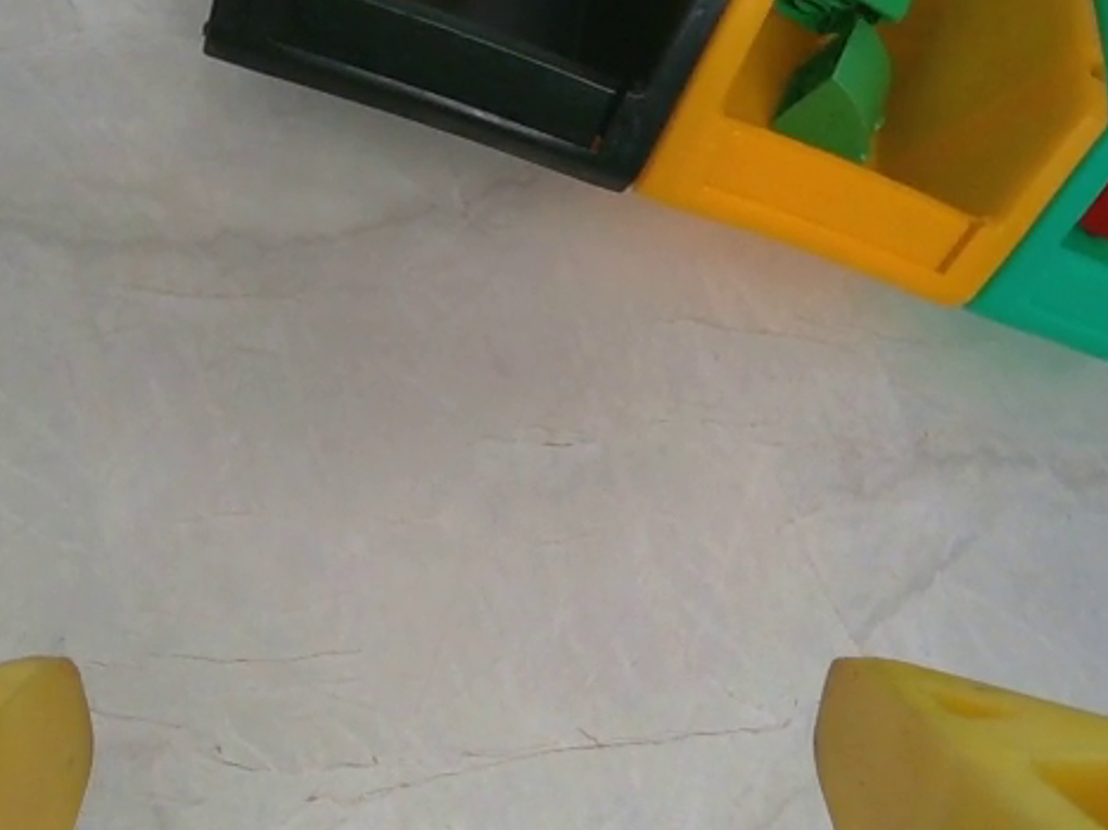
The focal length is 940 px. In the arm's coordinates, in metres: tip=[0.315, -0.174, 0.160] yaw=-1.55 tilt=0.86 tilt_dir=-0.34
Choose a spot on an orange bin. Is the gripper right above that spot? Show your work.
Orange bin: at (1000, 96)
Where the gripper would land: (222, 694)
Error right in the picture ≈ 0.217 m
Error up in the picture ≈ 0.173 m
Picture right, in the arm's axes = (cos(yaw), sin(yaw)) = (cos(-1.55), sin(-1.55)) = (0.021, -1.000)
Picture up, in the arm's axes = (-sin(yaw), cos(yaw)) = (1.000, 0.021)
Move = error right × picture right + error up × picture up = 0.217 × (0.021, -1.000) + 0.173 × (1.000, 0.021) = (0.178, -0.213) m
Goal = tip + move = (0.315, -0.174) + (0.178, -0.213) = (0.493, -0.387) m
Distance to move = √(0.178² + (-0.213)²) = 0.278 m
Lined up (within 0.02 m)? 0.278 ≥ 0.02, so no
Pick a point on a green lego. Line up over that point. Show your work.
Green lego: at (831, 105)
Where the gripper would land: (222, 694)
Error right in the picture ≈ 0.176 m
Error up in the picture ≈ 0.177 m
Picture right, in the arm's axes = (cos(yaw), sin(yaw)) = (cos(-1.55), sin(-1.55)) = (0.021, -1.000)
Picture up, in the arm's axes = (-sin(yaw), cos(yaw)) = (1.000, 0.021)
Move = error right × picture right + error up × picture up = 0.176 × (0.021, -1.000) + 0.177 × (1.000, 0.021) = (0.181, -0.172) m
Goal = tip + move = (0.315, -0.174) + (0.181, -0.172) = (0.496, -0.346) m
Distance to move = √(0.181² + (-0.172)²) = 0.250 m
Lined up already (within 0.02 m)? 0.250 ≥ 0.02, so no
